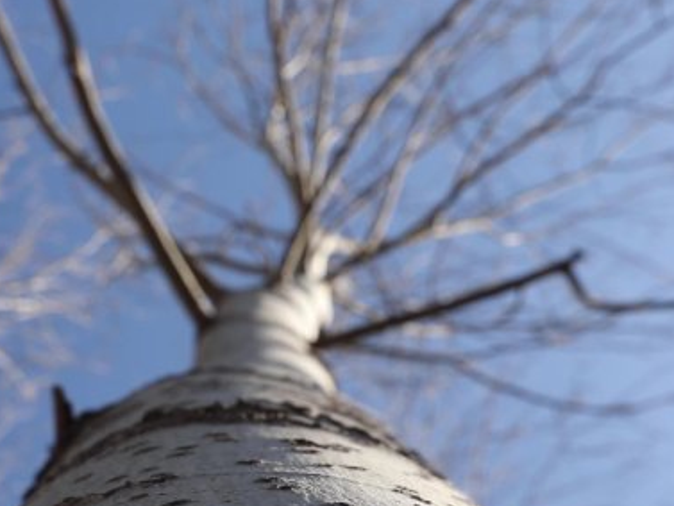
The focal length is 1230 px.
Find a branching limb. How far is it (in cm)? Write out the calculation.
Location: (451, 303)
Opposite edges: (317, 345), (580, 258)
Apparent size = sqrt((580 - 317)^2 + (345 - 258)^2) = 277 px
Physical size ≈ 45.5 cm
Depth = focal length * physical size / apparent size = 1230 * 45.5 / 277 = 202.0 cm
